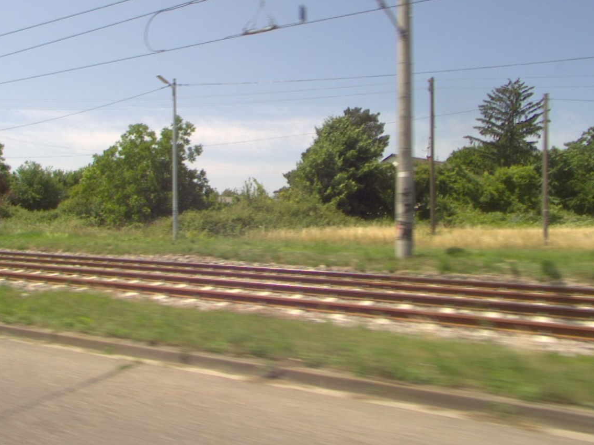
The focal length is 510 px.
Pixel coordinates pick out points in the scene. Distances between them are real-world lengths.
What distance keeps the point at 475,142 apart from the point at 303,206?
169ft

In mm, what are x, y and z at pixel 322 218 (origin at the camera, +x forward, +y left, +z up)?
(38725, -1819, 309)

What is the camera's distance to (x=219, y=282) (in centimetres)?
1032

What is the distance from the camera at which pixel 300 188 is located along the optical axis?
46.2 metres

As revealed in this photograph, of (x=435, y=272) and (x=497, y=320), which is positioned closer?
(x=497, y=320)

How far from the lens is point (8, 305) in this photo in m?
6.88

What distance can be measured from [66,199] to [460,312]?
179 ft

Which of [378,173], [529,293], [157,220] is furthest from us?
[378,173]

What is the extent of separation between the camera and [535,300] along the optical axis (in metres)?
9.55

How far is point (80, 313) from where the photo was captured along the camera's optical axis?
266 inches

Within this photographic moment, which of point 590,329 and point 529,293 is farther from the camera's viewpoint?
point 529,293

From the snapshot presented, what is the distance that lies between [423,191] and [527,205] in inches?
721

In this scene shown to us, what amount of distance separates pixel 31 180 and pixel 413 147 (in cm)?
4832

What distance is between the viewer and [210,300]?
28.4 feet

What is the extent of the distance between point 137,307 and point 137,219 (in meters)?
31.9

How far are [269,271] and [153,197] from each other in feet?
82.4

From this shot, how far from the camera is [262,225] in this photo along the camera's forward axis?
33630mm

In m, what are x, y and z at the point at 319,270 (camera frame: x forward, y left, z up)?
(13.42, -0.56, -1.19)

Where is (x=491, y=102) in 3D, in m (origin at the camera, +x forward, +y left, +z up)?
(82.11, -29.07, 17.58)

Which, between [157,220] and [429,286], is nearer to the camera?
[429,286]

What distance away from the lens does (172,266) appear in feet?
47.0

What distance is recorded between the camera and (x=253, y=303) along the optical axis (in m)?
8.30

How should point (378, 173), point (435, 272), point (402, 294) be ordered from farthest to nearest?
point (378, 173)
point (435, 272)
point (402, 294)
